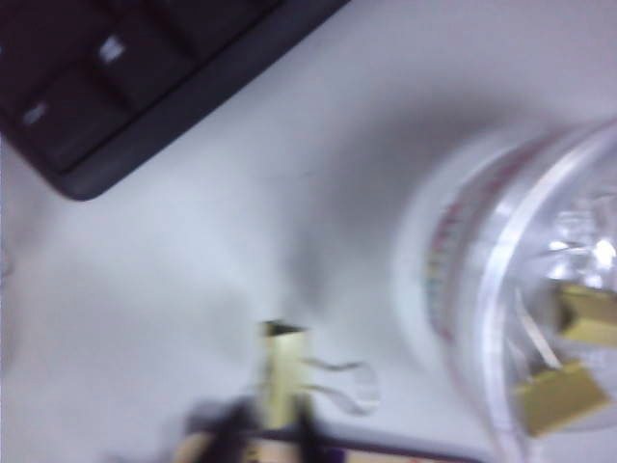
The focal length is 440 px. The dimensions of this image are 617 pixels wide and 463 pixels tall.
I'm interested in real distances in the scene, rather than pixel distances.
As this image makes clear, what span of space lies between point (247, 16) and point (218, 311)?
0.090 meters

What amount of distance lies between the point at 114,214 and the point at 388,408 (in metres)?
0.112

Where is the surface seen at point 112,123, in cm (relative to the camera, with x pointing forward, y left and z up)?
(12.2, 5.6, 3.0)

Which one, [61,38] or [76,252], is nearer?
[61,38]

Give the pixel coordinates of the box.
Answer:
[501, 290]

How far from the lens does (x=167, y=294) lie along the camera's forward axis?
14.7 centimetres

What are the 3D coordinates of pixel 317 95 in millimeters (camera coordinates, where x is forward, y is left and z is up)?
(141, 0, 44)

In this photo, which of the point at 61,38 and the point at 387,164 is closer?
the point at 61,38

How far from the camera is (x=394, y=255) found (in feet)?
0.473

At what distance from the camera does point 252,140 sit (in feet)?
0.467

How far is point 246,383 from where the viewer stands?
14.8cm

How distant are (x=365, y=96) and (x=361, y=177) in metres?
0.025

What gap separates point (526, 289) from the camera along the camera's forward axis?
14.3cm

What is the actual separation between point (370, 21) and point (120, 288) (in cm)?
11.9

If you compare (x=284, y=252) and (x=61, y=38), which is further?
(x=284, y=252)

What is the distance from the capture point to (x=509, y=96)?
0.139 metres

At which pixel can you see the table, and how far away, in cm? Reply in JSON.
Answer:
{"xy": [242, 213], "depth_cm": 14.4}

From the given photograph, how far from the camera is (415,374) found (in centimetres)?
14.7

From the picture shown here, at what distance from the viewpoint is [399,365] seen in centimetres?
14.7
